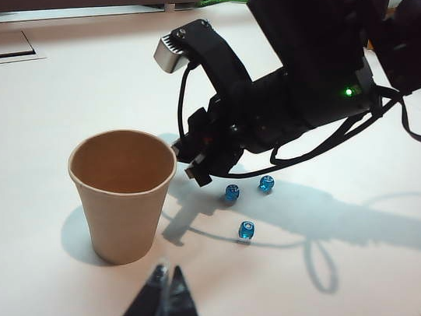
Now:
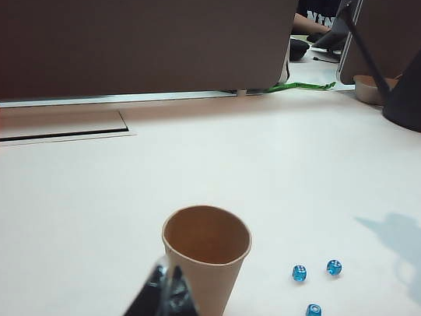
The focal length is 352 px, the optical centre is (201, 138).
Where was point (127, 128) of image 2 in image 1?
[33, 51]
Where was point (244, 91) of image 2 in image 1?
[172, 5]
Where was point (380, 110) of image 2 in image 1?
hidden
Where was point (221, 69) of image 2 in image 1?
out of view
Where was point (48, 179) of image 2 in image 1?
out of view
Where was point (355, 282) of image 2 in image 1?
[287, 194]
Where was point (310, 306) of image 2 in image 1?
[243, 223]
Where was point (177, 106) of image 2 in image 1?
[94, 24]
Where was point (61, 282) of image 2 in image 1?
out of view
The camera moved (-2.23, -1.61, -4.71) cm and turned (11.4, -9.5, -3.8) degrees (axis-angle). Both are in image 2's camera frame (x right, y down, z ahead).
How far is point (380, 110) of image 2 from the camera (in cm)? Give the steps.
Match in image 1: hidden, so can't triangulate
Estimated depth: about 89.8 cm
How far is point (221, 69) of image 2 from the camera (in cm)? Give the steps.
Match in image 1: out of view, so can't triangulate
Estimated depth: about 81.4 cm
